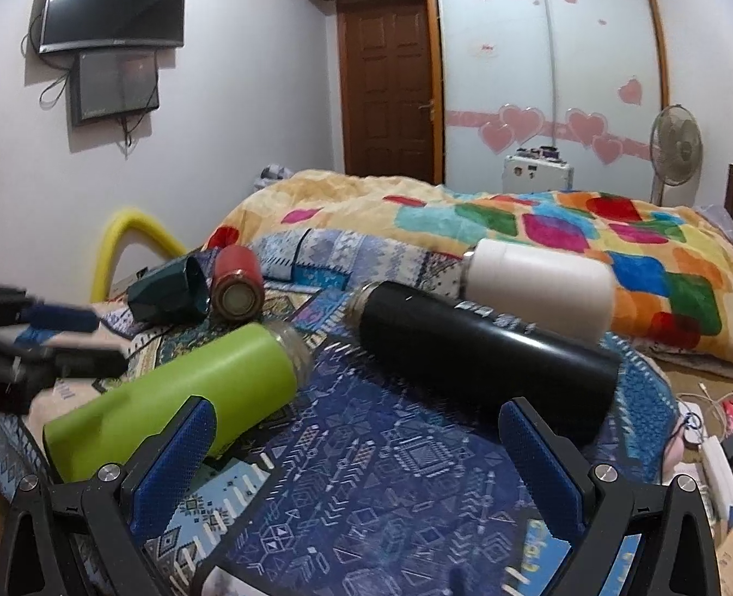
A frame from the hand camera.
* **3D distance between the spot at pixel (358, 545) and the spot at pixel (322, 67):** 303.9 cm
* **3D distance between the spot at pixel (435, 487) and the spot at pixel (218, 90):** 191.2 cm
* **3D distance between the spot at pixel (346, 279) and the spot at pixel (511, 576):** 49.3 cm
